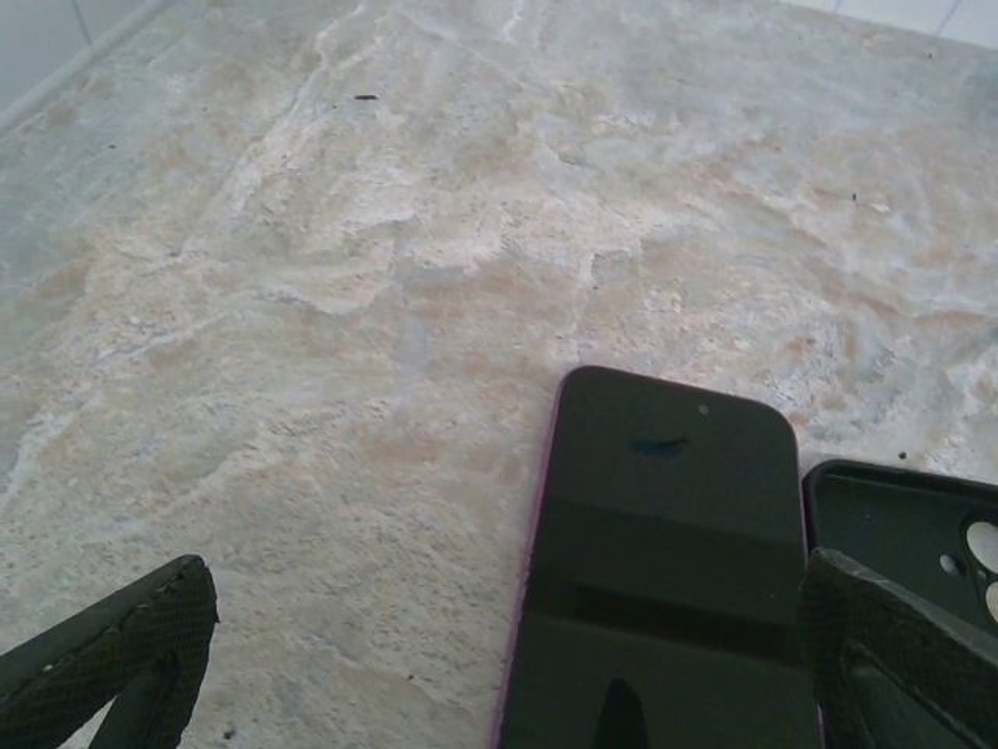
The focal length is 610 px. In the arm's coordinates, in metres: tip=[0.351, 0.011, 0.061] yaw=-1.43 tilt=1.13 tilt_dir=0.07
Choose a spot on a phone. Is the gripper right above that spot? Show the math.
Phone: pixel (671, 546)
Going straight down, the gripper lands at: (471, 667)
Offset right in the image ≈ 0.048 m
Offset up in the image ≈ 0.026 m
Image right, in the arm's axes = (cos(yaw), sin(yaw)) = (cos(-1.43), sin(-1.43)) = (0.140, -0.990)
Image up, in the arm's axes = (-sin(yaw), cos(yaw)) = (0.990, 0.140)
Move = offset right × image right + offset up × image up = 0.048 × (0.140, -0.990) + 0.026 × (0.990, 0.140) = (0.032, -0.044) m
New position = tip + move = (0.351, 0.011) + (0.032, -0.044) = (0.383, -0.033) m
Distance to move = √(0.032² + (-0.044)²) = 0.054 m
Lined up (within 0.02 m)? 0.054 ≥ 0.02, so no
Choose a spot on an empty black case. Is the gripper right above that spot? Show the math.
Empty black case: pixel (905, 523)
Going straight down, the gripper lands at: (471, 667)
Offset right in the image ≈ 0.119 m
Offset up in the image ≈ 0.037 m
Image right, in the arm's axes = (cos(yaw), sin(yaw)) = (cos(-1.43), sin(-1.43)) = (0.140, -0.990)
Image up, in the arm's axes = (-sin(yaw), cos(yaw)) = (0.990, 0.140)
Move = offset right × image right + offset up × image up = 0.119 × (0.140, -0.990) + 0.037 × (0.990, 0.140) = (0.053, -0.113) m
New position = tip + move = (0.351, 0.011) + (0.053, -0.113) = (0.404, -0.102) m
Distance to move = √(0.053² + (-0.113)²) = 0.125 m
Lined up (within 0.02 m)? 0.125 ≥ 0.02, so no
